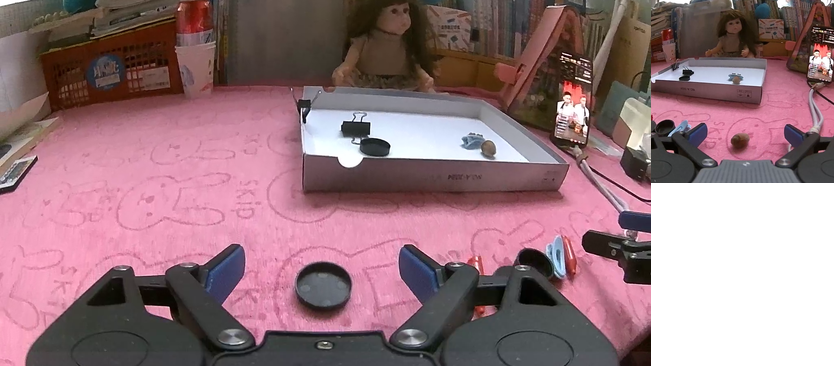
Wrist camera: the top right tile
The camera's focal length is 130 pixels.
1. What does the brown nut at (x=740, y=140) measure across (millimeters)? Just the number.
24
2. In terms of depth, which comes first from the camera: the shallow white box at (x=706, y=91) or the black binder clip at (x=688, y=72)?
shallow white box
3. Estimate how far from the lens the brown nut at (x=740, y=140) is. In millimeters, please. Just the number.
148
